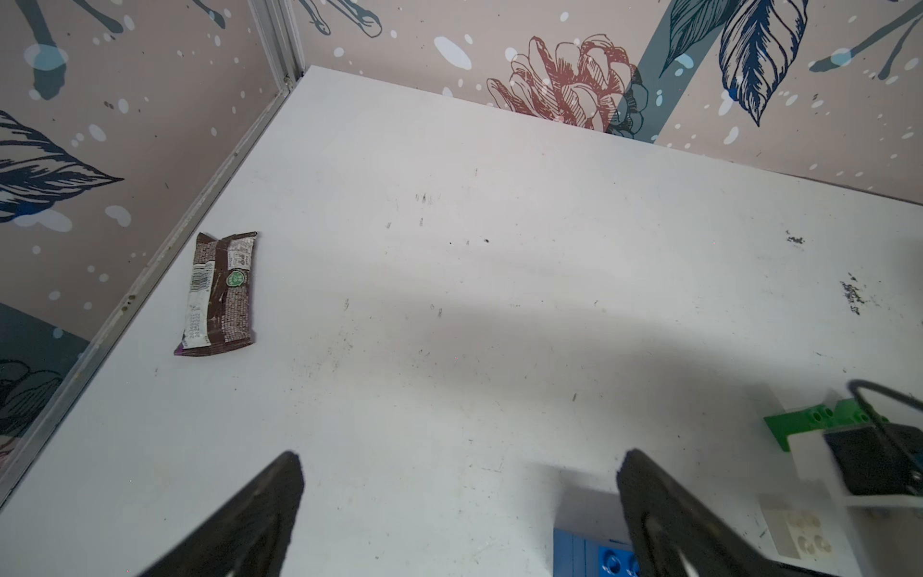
Operator: Do I correct left or right to get aligned with the blue lego assembly at (584, 558)?
Robot: right
Operator: What is the depth gap between the gripper fingertips and the blue lego assembly at (584, 558), along the approach direction only? (Unit: cm) Digits only.
Robot: 6.6
Operator: Along the gripper frame's vertical axis, how far is the blue lego assembly at (584, 558) from where the gripper points? (Unit: cm) Digits only. Use signs: + is up.
Robot: -19.3
